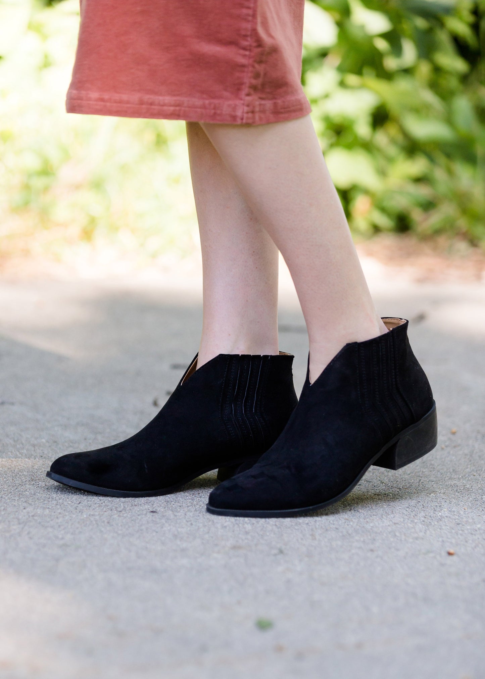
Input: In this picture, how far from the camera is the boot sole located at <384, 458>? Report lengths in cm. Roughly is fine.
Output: About 113 cm.
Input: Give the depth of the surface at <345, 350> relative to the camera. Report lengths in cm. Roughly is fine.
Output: Roughly 109 cm from the viewpoint.
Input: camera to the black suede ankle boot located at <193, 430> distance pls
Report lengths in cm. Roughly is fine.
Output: It's about 114 cm away.
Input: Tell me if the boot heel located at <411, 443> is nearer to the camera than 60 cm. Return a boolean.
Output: False
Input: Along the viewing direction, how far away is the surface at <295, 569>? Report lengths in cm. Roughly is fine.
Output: About 96 cm.
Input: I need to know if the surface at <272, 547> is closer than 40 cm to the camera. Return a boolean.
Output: False
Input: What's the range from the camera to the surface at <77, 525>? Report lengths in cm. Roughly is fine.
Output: 103 cm.
